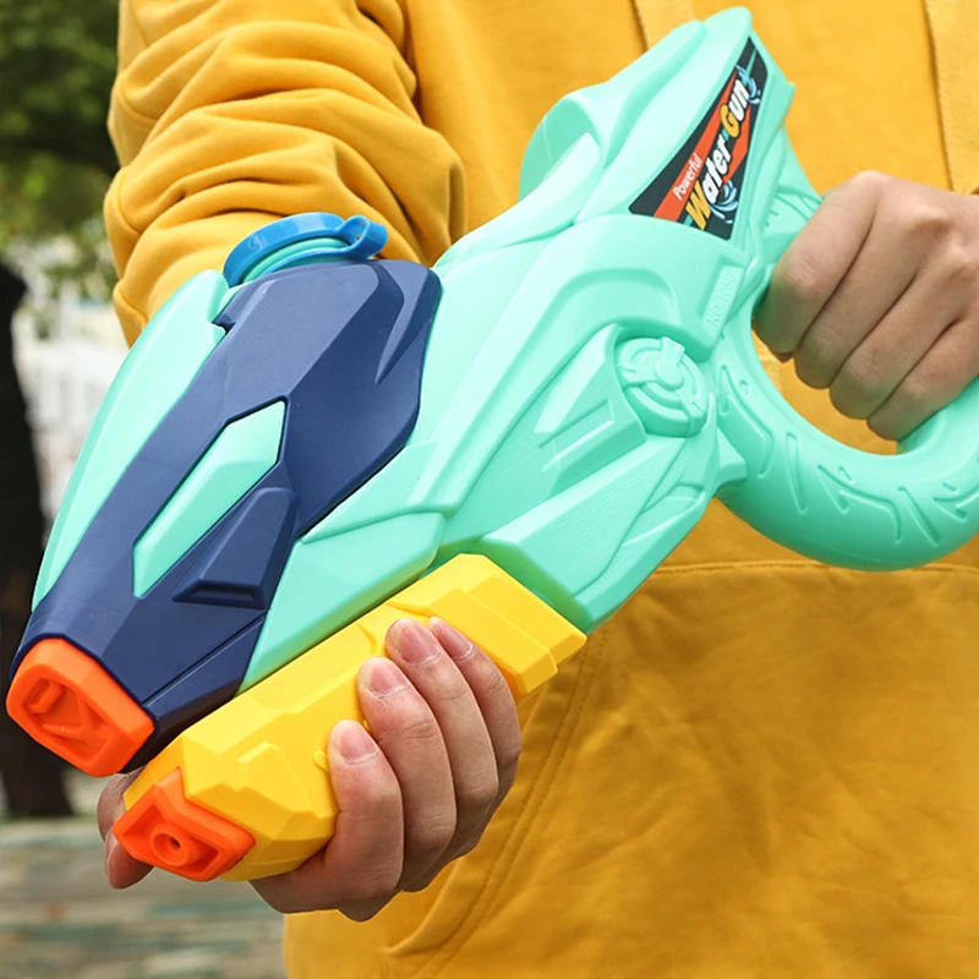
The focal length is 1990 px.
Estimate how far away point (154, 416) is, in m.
0.567
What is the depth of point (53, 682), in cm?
53.2
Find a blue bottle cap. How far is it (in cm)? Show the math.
Location: (305, 230)
Opposite edges: (228, 256), (386, 228)
Apparent size = sqrt((386 - 228)^2 + (256 - 228)^2) = 160 px
Physical size ≈ 5.0 cm
Distance from the camera = focal length * physical size / apparent size = 1990 * 5.0 / 160 = 62.2 cm
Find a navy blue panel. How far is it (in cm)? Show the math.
Location: (320, 463)
Opposite edges: (103, 665), (400, 264)
Apparent size = sqrt((400 - 103)^2 + (665 - 264)^2) = 499 px
Physical size ≈ 14.4 cm
Distance from the camera = focal length * physical size / apparent size = 1990 * 14.4 / 499 = 57.4 cm
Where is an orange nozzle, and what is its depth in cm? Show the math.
Location: (76, 709)
Opposite edges: (21, 662), (132, 755)
Apparent size = sqrt((132 - 21)^2 + (755 - 662)^2) = 145 px
Physical size ≈ 3.9 cm
Distance from the camera = focal length * physical size / apparent size = 1990 * 3.9 / 145 = 53.5 cm
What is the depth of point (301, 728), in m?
0.551
